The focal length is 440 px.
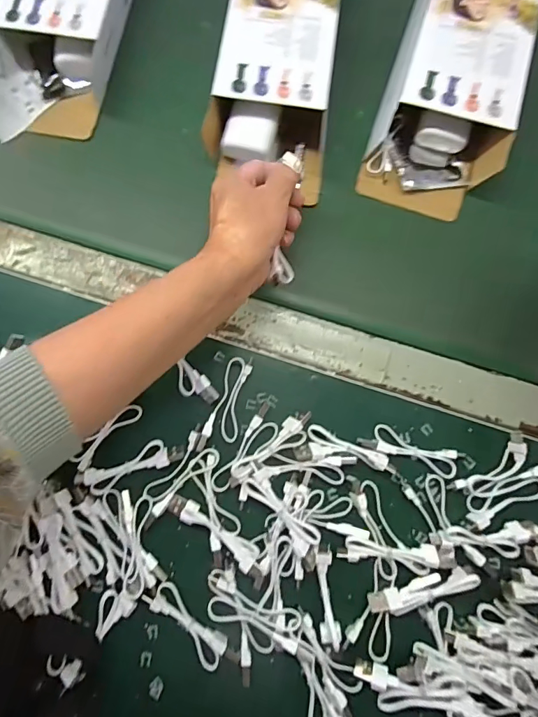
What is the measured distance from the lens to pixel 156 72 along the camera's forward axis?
40.6cm

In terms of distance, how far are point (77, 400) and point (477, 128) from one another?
40.2cm

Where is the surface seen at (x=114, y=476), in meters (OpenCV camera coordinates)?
(-0.119, 0.088, 0.334)

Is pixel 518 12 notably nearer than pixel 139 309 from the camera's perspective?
No

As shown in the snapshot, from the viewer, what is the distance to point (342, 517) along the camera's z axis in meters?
0.343

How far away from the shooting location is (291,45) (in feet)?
1.171

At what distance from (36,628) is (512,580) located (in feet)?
1.105

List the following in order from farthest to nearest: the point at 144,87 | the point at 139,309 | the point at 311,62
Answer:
the point at 144,87 → the point at 311,62 → the point at 139,309

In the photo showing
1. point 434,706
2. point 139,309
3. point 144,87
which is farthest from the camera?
point 144,87

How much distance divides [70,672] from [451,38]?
57.2 centimetres

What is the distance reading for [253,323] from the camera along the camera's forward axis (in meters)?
0.368

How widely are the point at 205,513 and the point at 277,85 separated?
0.352 metres

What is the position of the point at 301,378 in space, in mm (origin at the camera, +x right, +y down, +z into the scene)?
(25, 14, 362)

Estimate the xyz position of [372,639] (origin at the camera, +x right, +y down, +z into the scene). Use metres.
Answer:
(0.070, 0.193, 0.332)

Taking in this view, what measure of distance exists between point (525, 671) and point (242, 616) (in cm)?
19.1

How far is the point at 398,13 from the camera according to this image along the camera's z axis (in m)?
0.428

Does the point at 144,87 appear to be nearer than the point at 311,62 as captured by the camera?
No

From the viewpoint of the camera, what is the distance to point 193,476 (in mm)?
339

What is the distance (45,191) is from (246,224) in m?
0.250

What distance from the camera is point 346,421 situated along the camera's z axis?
35.7 cm

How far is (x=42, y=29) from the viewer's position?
0.340m

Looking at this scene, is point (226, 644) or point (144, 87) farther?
point (144, 87)

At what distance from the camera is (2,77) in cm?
36.7
